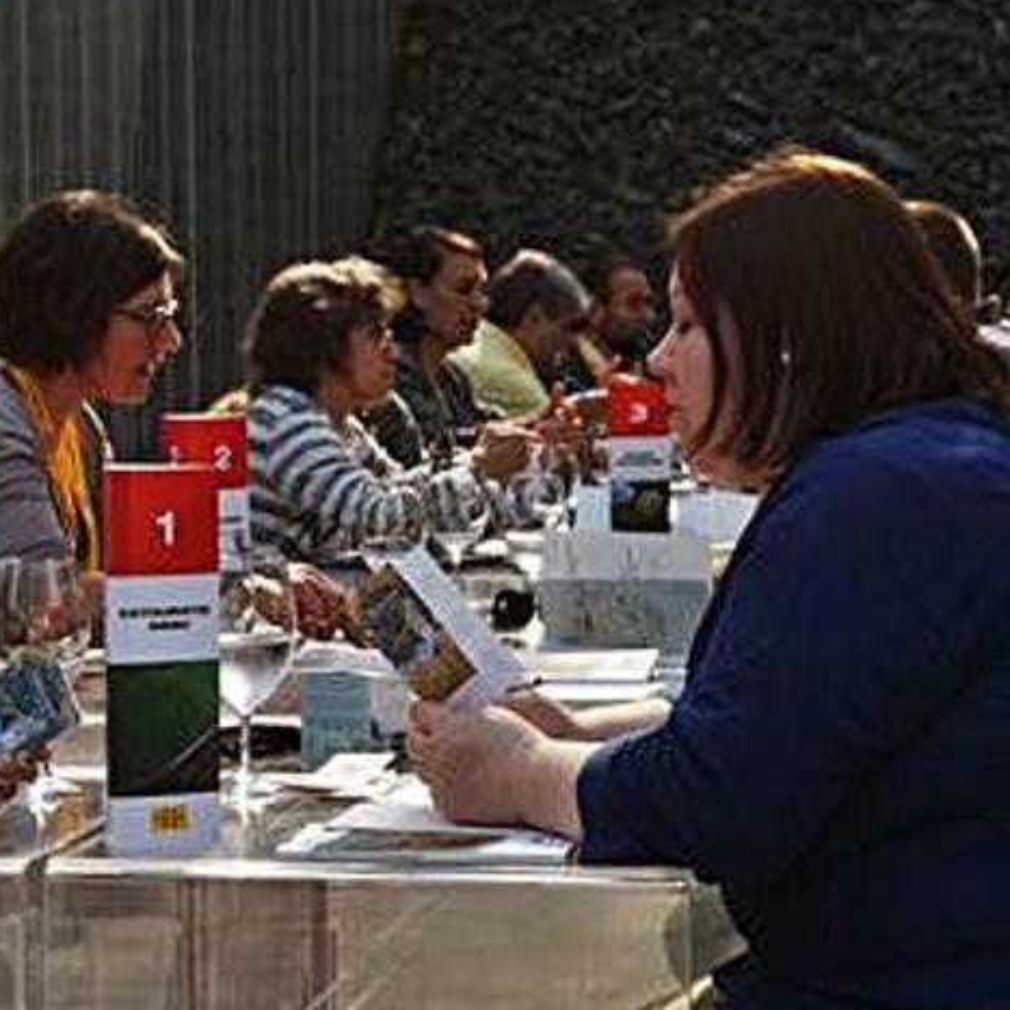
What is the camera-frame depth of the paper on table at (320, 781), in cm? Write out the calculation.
Edge pixels: (258, 777), (400, 777)
Actual span across the line of sight ≈ 11.0 cm
Apparent span = 400 − 258 = 142 px
Focal length ≈ 4900 px
Depth = focal length × actual span ÷ apparent span = 4900 × 11.0 ÷ 142 = 379.6 cm
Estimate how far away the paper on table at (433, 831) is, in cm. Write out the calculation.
Edge pixels: (326, 823), (571, 843)
Actual span across the line of sight ≈ 16.5 cm
Apparent span = √((571 − 326)² + (843 − 823)²) = 246 px
Depth = focal length × actual span ÷ apparent span = 4900 × 16.5 ÷ 246 = 328.7 cm
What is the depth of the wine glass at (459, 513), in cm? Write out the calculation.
Edge pixels: (461, 458), (452, 567)
Actual span across the line of sight ≈ 14.8 cm
Apparent span = √((461 − 452)² + (567 − 458)²) = 109 px
Depth = focal length × actual span ÷ apparent span = 4900 × 14.8 ÷ 109 = 665.3 cm
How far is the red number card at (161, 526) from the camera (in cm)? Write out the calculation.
Edge pixels: (103, 519), (219, 519)
Actual span across the line of sight ≈ 7.6 cm
Apparent span = 219 − 103 = 116 px
Depth = focal length × actual span ÷ apparent span = 4900 × 7.6 ÷ 116 = 321.0 cm
